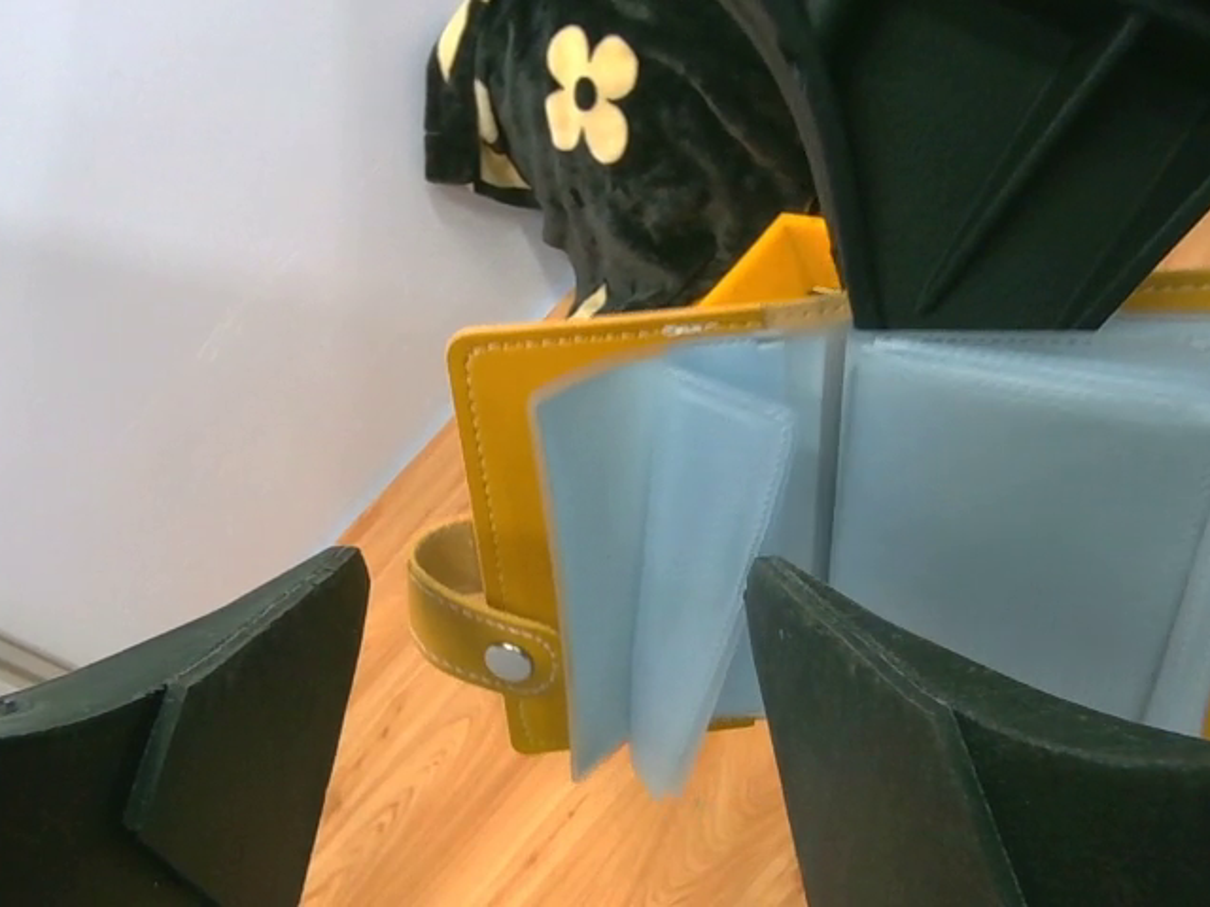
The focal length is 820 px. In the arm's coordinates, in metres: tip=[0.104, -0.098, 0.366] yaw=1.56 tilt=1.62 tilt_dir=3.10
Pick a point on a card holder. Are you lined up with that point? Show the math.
Card holder: at (980, 473)
Where the gripper would land, going straight down: (541, 563)
Offset right in the image ≈ 0.072 m
Offset up in the image ≈ -0.002 m
Image right, in the arm's axes = (cos(yaw), sin(yaw)) = (cos(1.56), sin(1.56)) = (0.011, 1.000)
Image up, in the arm's axes = (-sin(yaw), cos(yaw)) = (-1.000, 0.011)
Move = offset right * image right + offset up * image up = 0.072 * (0.011, 1.000) + (-0.002) * (-1.000, 0.011) = (0.003, 0.072) m
New position = tip + move = (0.104, -0.098) + (0.003, 0.072) = (0.107, -0.026) m
Length of the move = sqrt(0.003^2 + 0.072^2) = 0.072 m
Lined up (within 0.02 m)? 0.072 >= 0.02, so no
